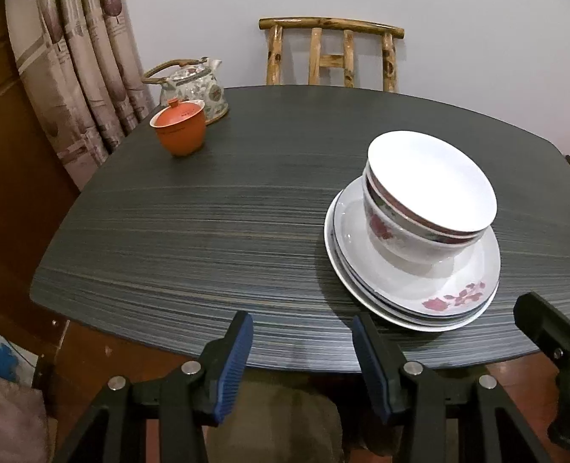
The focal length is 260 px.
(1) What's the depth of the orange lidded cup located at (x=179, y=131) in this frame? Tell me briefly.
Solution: Its depth is about 13.2 in.
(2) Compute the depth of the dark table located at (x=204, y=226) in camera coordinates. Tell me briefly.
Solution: Somewhere near 10.4 in.
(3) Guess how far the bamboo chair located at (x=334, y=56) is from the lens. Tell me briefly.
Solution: It's about 23.7 in away.
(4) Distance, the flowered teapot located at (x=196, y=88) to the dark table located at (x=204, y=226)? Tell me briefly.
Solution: It's about 11.6 in.
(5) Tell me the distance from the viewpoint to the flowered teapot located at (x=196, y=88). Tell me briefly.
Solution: It's about 15.7 in away.
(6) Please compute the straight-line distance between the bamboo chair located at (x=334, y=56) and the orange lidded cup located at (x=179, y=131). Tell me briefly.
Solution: 20.4 in
